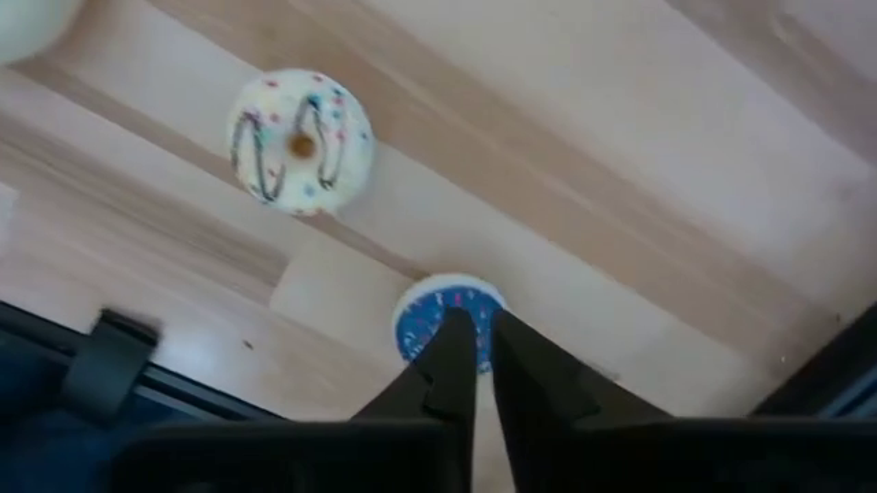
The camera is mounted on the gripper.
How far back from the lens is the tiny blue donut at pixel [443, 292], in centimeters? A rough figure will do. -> 17 cm
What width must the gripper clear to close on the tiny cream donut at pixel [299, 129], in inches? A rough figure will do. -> 2 in
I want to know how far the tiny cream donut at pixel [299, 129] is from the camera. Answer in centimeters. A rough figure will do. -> 15 cm
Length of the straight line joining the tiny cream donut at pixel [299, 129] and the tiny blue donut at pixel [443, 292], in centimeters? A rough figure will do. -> 8 cm
